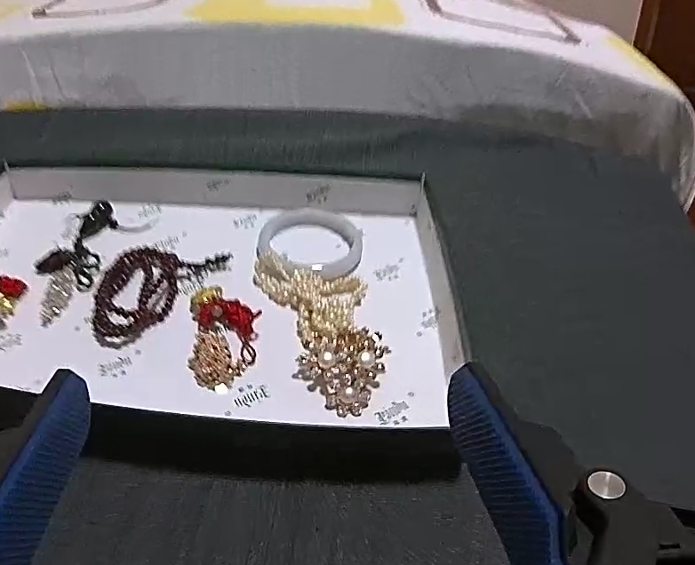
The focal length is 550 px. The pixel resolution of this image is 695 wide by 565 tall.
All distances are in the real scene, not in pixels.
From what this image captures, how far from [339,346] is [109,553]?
0.506 ft

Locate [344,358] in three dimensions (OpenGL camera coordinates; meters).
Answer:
(-0.001, -0.039, -0.280)

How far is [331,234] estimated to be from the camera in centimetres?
37.3

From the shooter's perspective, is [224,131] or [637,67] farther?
[637,67]

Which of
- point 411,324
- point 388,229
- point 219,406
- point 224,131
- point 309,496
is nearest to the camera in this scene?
point 309,496

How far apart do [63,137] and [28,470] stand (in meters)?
0.496

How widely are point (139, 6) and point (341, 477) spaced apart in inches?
24.81

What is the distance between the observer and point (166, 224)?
36.6 cm

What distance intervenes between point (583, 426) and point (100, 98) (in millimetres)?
569

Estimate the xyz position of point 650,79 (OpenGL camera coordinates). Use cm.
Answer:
(37.4, 23.0, -55.3)

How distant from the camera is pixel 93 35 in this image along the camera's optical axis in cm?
52.4

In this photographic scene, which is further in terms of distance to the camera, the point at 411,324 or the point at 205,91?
the point at 205,91

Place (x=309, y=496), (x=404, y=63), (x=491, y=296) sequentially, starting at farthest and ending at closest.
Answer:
1. (x=404, y=63)
2. (x=491, y=296)
3. (x=309, y=496)

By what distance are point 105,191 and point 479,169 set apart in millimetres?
325

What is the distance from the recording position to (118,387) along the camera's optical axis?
262 millimetres

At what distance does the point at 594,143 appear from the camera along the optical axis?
57.6 centimetres

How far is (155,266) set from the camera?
12.94 inches

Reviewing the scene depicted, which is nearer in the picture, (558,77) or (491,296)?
(491,296)

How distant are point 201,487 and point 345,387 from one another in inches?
3.40

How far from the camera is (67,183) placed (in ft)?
1.209

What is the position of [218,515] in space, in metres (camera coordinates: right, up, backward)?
(-0.054, -0.104, -0.220)

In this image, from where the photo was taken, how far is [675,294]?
0.364m

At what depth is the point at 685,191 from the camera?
589 millimetres
